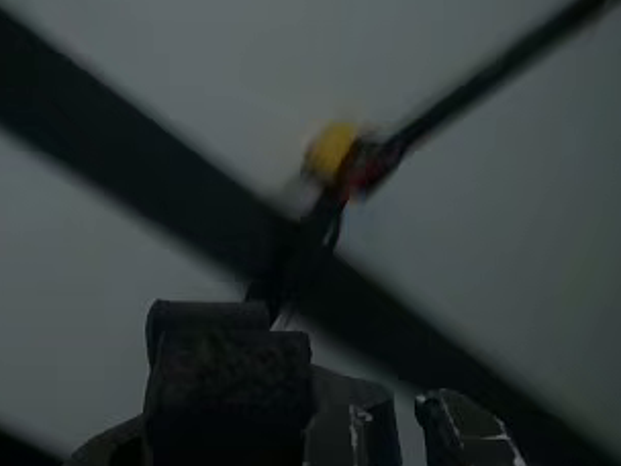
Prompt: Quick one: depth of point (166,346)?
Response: 10.7 centimetres

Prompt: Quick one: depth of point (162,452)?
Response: 9.8 centimetres

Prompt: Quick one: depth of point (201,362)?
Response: 10.4 centimetres

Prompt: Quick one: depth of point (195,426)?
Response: 9.8 centimetres

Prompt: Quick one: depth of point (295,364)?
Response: 10.6 centimetres

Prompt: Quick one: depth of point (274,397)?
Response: 10.0 centimetres

